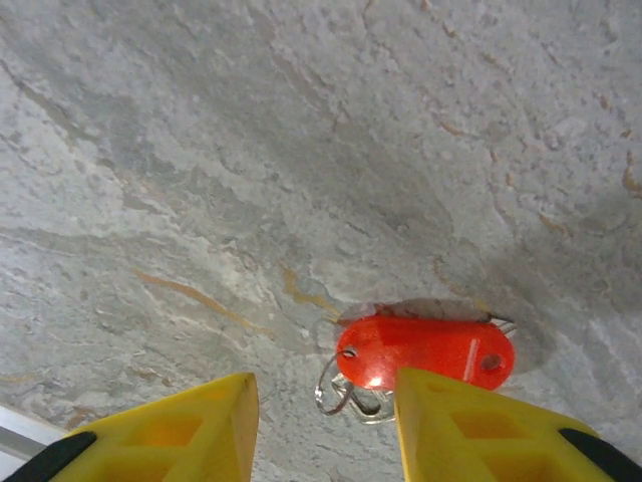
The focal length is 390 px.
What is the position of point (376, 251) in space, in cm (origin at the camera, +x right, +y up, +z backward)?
(1.4, -0.3, -10.2)

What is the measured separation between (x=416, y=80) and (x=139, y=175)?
0.231ft

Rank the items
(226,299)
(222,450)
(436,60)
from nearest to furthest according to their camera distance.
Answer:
(222,450) < (436,60) < (226,299)

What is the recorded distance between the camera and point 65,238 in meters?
0.10

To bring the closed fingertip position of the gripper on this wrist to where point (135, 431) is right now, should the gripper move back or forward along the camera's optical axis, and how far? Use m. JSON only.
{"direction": "back", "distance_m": 0.026}

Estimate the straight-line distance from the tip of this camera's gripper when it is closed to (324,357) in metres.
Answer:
0.02

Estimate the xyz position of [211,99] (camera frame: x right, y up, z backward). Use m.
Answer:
(-0.026, 0.033, -0.091)

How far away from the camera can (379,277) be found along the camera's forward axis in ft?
0.34

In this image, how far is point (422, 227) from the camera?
0.327 ft

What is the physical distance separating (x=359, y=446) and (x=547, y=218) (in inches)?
3.42

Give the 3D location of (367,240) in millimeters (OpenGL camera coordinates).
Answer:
(12, 0, -101)

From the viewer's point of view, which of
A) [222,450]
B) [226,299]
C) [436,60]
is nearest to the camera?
[222,450]

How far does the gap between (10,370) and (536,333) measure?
0.507ft

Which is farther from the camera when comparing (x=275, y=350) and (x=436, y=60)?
(x=275, y=350)

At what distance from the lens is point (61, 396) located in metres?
0.12

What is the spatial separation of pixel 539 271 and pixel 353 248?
49 millimetres

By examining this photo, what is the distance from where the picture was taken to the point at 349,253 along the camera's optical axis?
102mm

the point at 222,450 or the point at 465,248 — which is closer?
the point at 222,450

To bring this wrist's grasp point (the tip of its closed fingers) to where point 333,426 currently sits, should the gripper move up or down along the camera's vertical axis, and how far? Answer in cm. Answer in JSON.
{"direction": "down", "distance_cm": 2.2}

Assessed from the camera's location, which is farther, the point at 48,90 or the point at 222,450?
the point at 48,90

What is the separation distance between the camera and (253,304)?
0.11 metres

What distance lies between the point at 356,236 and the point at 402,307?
24 mm

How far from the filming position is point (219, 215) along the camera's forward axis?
0.329ft

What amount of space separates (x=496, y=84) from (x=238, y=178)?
0.06m

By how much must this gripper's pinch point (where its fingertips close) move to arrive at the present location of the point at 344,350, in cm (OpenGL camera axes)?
(0.5, 0.5, -1.5)

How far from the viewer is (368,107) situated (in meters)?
0.09

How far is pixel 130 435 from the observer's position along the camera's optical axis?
0.07 meters
